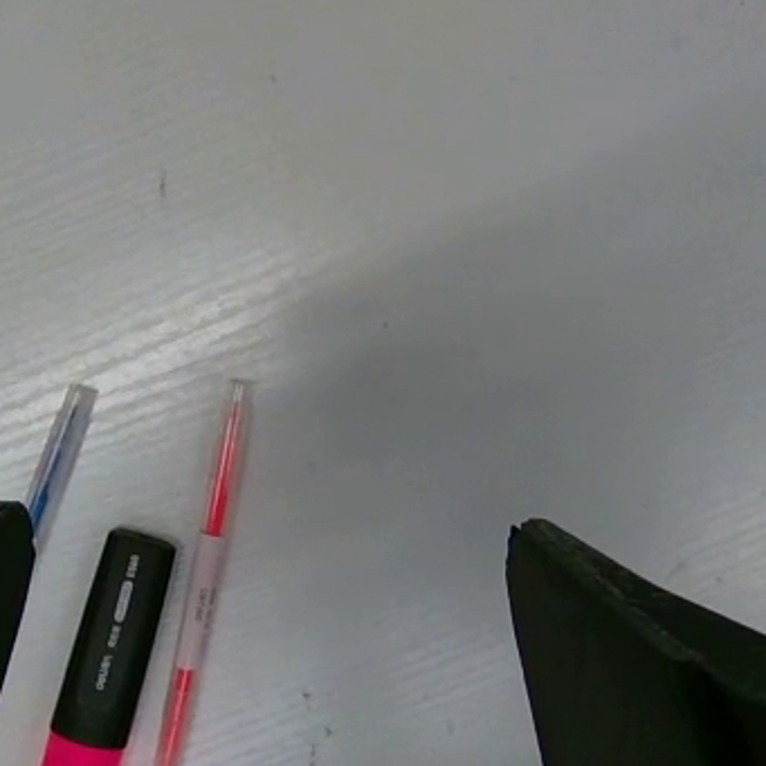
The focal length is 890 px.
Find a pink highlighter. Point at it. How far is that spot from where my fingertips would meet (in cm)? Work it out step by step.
Where the fingertips would meet: pixel (262, 531), depth ≈ 14.9 cm
Pink highlighter: pixel (102, 688), depth ≈ 29.9 cm
Ahead = object depth - fingertip depth = 29.9 - 14.9 = 15.0 cm
Right of the fingertips ≈ -6.1 cm
Down from the fingertips ≈ 7.0 cm
Straight-line distance = √(ahead² + right² + down²) = √(15.0² + (-6.1)² + 7.0²) = 17.6 cm
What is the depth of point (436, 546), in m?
0.307
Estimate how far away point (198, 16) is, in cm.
28.8
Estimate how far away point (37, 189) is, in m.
0.294
